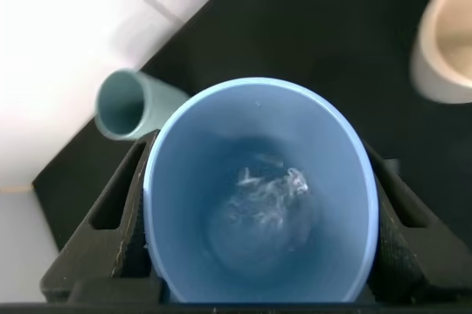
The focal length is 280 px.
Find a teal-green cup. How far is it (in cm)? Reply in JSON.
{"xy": [138, 100], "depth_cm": 34.4}
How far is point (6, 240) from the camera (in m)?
0.44
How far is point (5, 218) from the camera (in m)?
0.46
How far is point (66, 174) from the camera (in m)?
0.46
